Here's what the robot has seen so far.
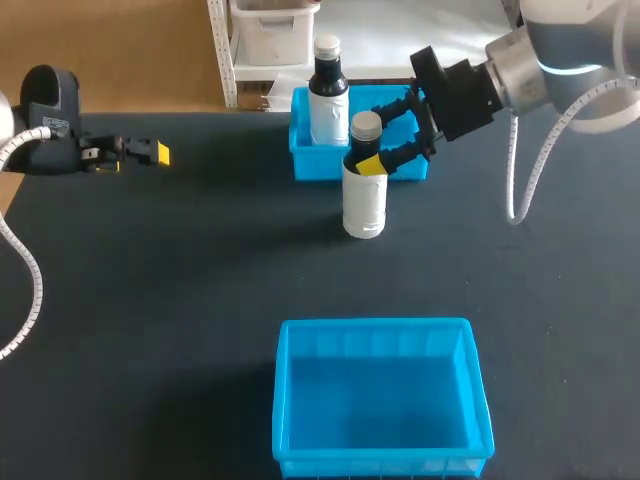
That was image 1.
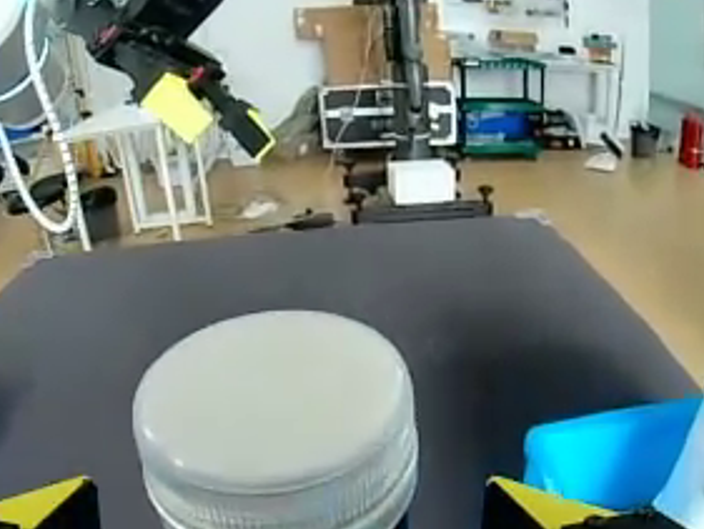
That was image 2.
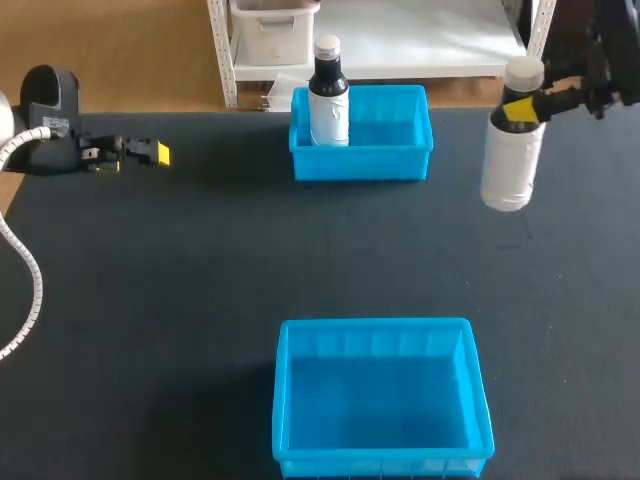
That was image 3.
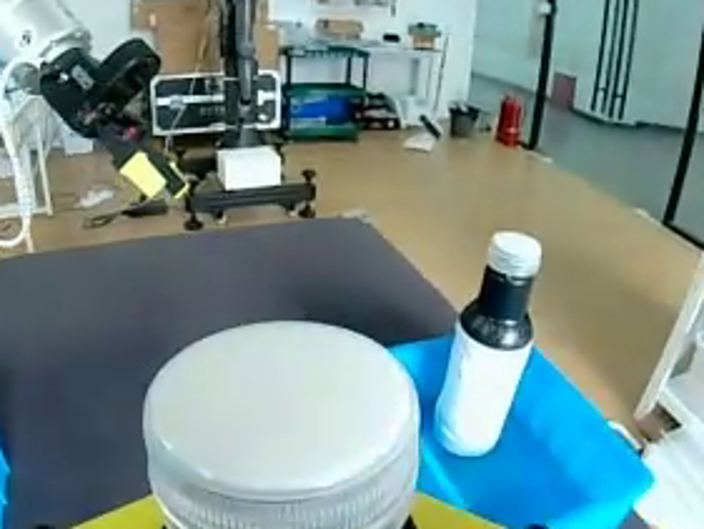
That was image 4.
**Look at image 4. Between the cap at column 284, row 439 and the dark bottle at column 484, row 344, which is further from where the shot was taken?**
the dark bottle

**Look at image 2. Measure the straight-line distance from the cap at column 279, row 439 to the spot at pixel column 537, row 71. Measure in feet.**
14.9 feet

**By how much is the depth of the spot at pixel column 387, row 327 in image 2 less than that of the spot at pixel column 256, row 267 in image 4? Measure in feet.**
0.9 feet

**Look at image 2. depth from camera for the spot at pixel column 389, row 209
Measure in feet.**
8.2 feet

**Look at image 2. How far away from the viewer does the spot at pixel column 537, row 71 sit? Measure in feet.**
13.1 feet

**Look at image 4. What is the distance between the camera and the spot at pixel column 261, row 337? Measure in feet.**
0.3 feet

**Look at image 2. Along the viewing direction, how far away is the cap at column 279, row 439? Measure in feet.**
0.2 feet

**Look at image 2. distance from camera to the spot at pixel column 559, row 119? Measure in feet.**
13.5 feet

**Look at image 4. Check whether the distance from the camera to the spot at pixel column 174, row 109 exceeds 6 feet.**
yes

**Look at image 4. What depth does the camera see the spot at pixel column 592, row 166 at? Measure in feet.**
12.8 feet

